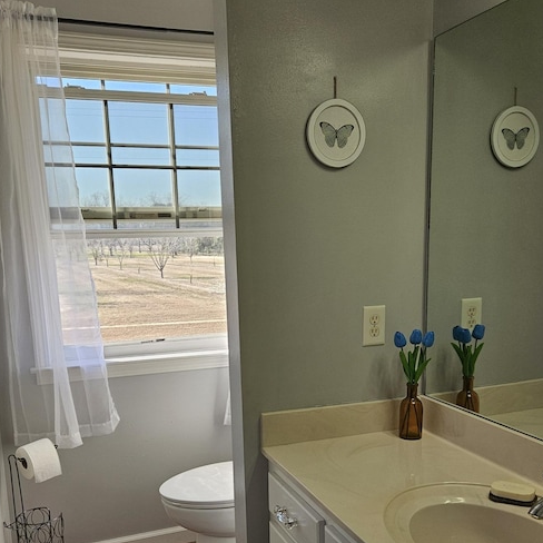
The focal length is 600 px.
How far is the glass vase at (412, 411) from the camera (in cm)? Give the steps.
Edges: (412, 382), (410, 440)
Physical span ≈ 18.0 cm
Span in the image = √((412 - 410)² + (440 - 382)²) = 58 px
Depth = focal length · physical span / span in the image = 600 · 18.0 / 58 = 186.2 cm
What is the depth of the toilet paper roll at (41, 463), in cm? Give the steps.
Edges: (18, 468), (59, 455)
Physical span ≈ 17.3 cm
Span in the image = √((59 - 18)² + (468 - 455)²) = 43 px
Depth = focal length · physical span / span in the image = 600 · 17.3 / 43 = 241.4 cm
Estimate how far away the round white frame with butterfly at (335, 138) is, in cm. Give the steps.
Edges: (335, 97), (335, 170)
Physical span ≈ 21.3 cm
Span in the image = 170 - 97 = 73 px
Depth = focal length · physical span / span in the image = 600 · 21.3 / 73 = 175.1 cm
